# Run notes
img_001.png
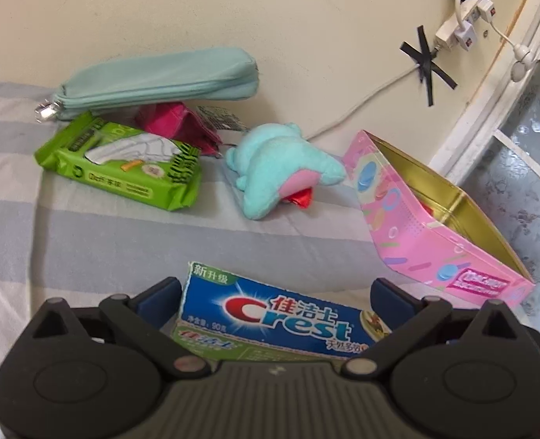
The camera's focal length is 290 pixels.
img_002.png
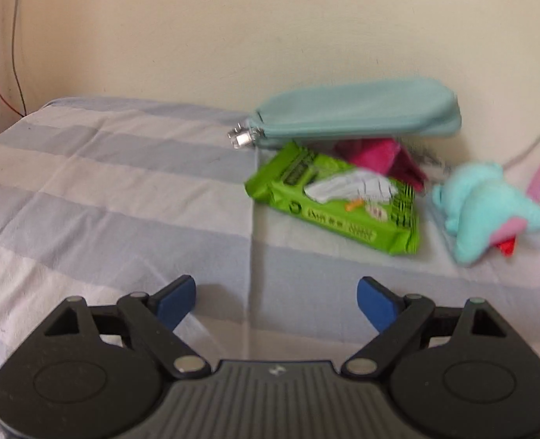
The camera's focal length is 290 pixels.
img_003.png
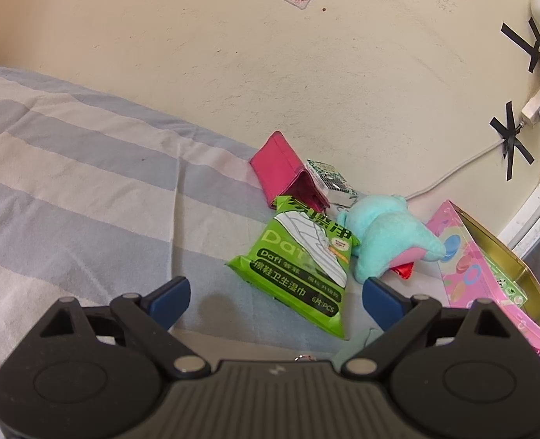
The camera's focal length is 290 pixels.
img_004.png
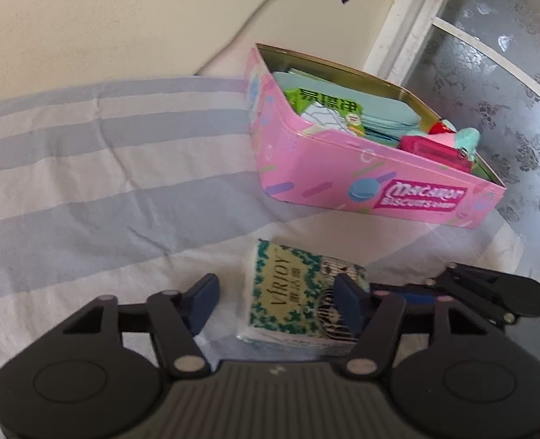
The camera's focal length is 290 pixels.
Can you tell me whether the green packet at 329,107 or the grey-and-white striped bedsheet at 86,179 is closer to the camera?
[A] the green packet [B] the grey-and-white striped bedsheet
[B] the grey-and-white striped bedsheet
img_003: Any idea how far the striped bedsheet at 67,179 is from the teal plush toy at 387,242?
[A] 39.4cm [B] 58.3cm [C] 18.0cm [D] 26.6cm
[D] 26.6cm
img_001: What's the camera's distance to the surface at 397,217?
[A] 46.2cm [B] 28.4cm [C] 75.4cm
[B] 28.4cm
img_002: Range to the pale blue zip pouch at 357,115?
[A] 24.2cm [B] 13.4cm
[A] 24.2cm
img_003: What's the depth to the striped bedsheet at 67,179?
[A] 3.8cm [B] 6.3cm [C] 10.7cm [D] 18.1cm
[D] 18.1cm
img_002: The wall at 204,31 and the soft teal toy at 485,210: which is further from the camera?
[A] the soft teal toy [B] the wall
[B] the wall
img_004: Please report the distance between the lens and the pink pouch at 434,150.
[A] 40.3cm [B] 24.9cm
[B] 24.9cm
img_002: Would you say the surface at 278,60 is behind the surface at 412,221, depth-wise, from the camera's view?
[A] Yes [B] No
[A] Yes
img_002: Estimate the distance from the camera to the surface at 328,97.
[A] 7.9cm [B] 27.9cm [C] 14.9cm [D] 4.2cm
[B] 27.9cm
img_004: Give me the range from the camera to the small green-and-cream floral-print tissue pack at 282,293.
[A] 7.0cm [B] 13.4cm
[B] 13.4cm
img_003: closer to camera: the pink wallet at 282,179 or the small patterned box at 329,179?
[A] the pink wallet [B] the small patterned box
[A] the pink wallet
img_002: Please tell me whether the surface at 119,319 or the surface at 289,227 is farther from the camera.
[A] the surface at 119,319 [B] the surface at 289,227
[B] the surface at 289,227
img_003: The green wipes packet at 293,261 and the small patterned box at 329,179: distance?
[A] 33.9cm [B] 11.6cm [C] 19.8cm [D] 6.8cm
[C] 19.8cm
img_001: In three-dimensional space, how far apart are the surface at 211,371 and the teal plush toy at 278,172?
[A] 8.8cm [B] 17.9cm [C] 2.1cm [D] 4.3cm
[B] 17.9cm
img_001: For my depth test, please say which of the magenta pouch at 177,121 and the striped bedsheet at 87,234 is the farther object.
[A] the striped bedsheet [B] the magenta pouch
[B] the magenta pouch
